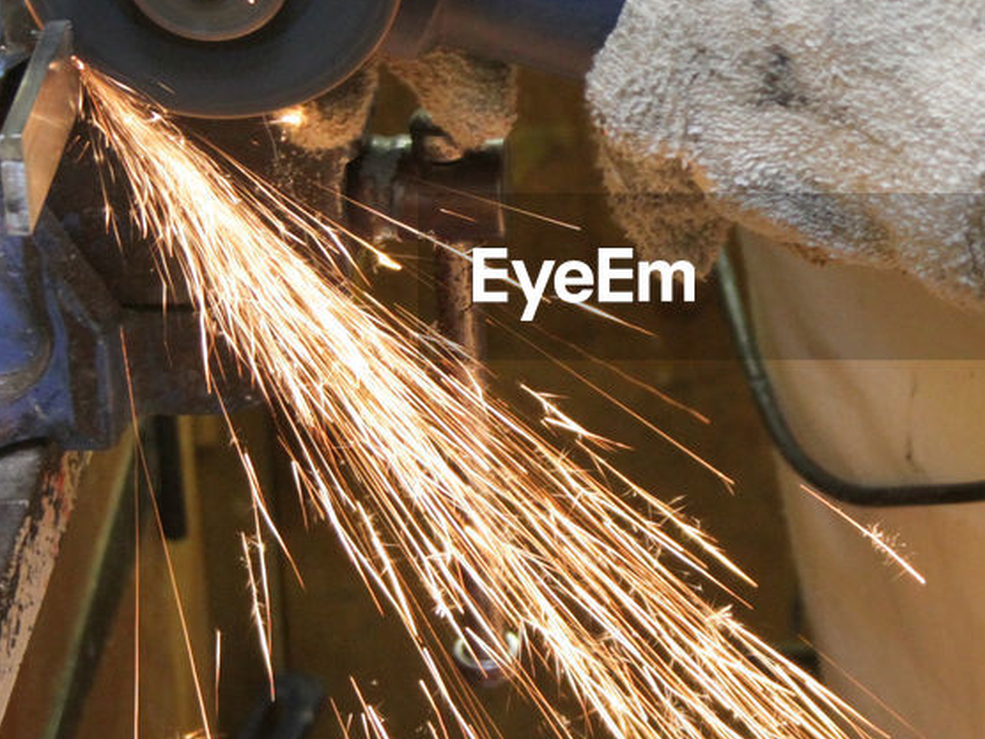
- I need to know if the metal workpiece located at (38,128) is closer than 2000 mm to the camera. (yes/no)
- Yes.
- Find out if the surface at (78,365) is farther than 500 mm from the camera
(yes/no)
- Yes.
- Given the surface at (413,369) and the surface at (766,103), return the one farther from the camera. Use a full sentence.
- Comparing the surface at (766,103) and the surface at (413,369), the more distant object is the surface at (413,369).
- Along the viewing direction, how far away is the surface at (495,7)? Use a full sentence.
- The z-distance from the camera to the surface at (495,7) is 837 mm.
